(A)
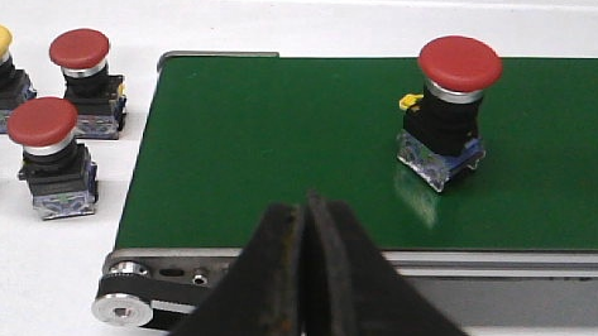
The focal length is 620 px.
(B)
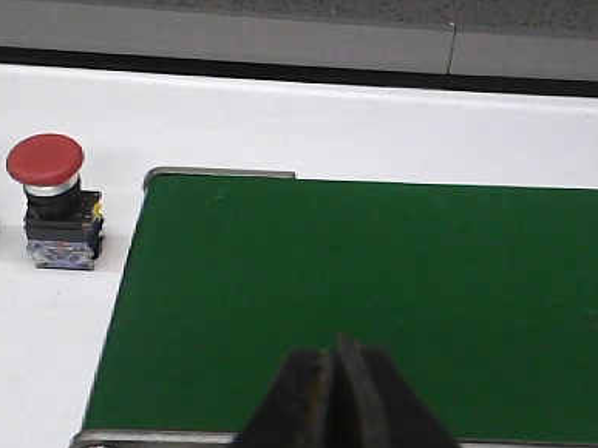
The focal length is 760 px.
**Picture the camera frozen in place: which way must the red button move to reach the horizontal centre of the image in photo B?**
right

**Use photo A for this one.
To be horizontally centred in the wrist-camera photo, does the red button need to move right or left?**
left

